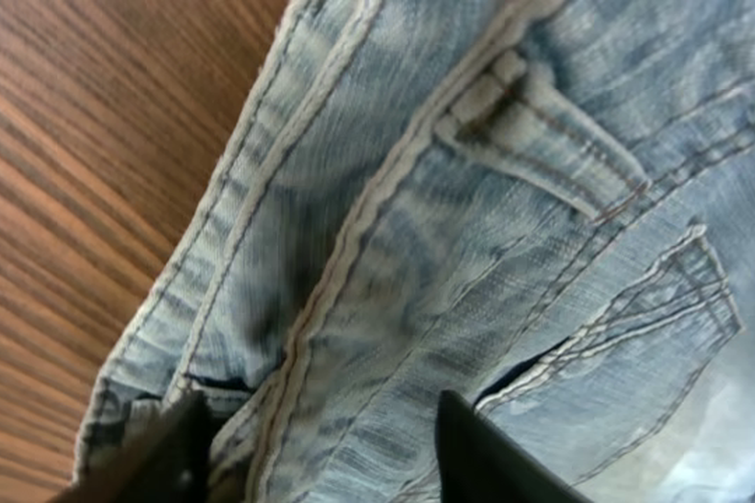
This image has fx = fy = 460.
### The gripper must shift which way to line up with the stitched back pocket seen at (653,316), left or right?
Easy: right.

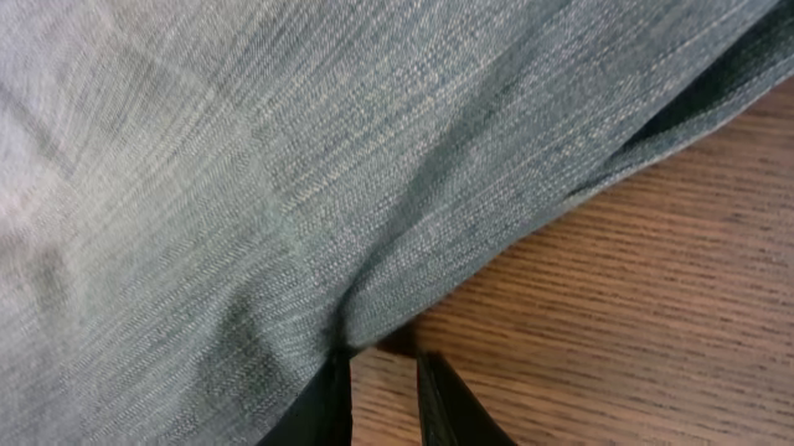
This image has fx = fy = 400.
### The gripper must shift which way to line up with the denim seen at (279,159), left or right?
Easy: left.

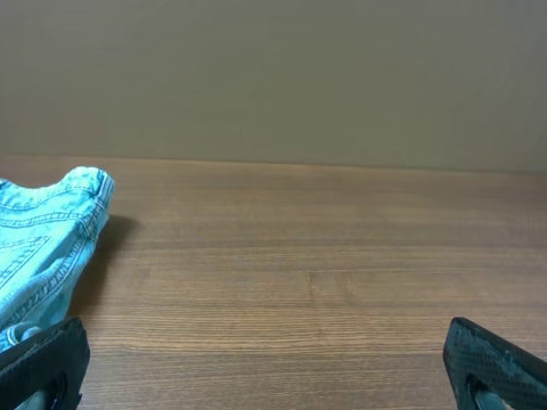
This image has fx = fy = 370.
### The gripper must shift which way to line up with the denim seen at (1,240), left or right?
Easy: left.

